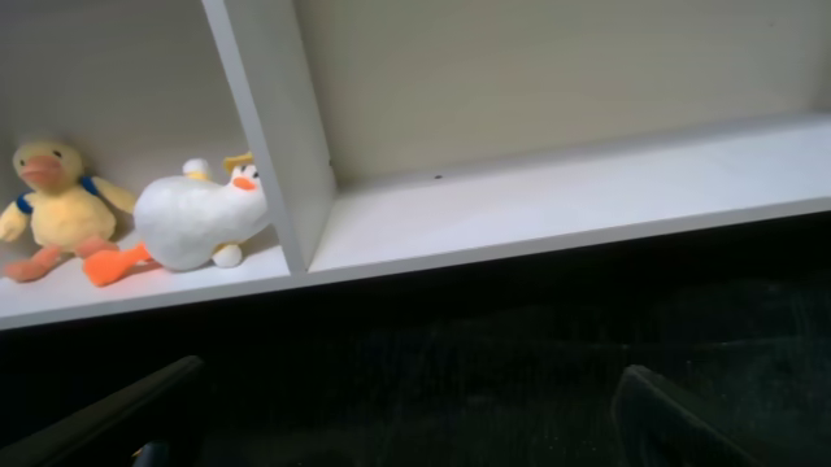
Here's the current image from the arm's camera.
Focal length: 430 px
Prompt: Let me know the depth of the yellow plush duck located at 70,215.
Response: Around 38.9 cm

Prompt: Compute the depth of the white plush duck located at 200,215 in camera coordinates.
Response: Around 32.4 cm

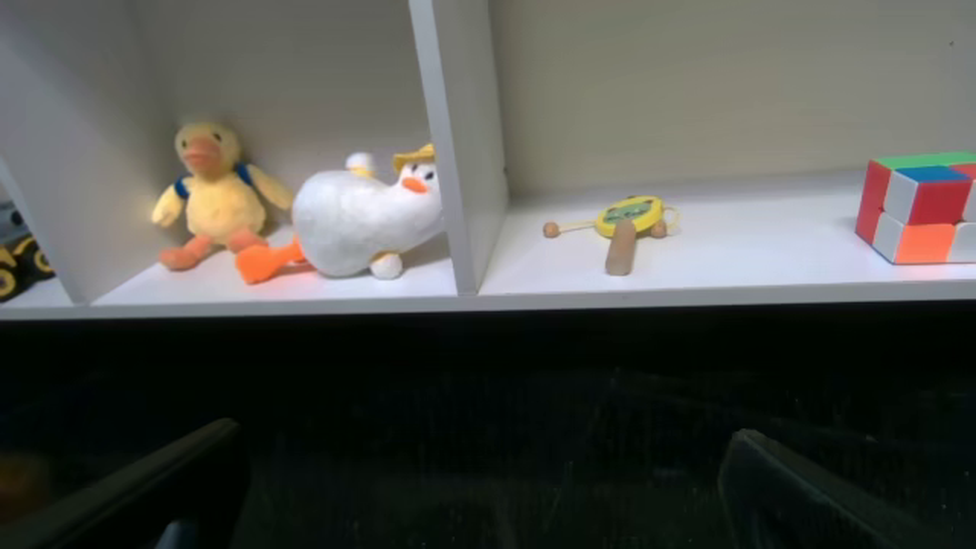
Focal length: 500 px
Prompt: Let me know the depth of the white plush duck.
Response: Around 33.8 cm

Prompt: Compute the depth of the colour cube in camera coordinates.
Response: Around 27.2 cm

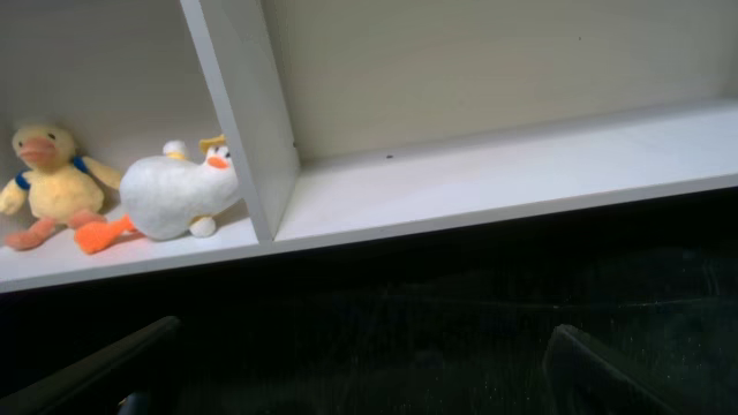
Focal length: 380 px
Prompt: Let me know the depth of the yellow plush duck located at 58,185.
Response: Around 38.8 cm

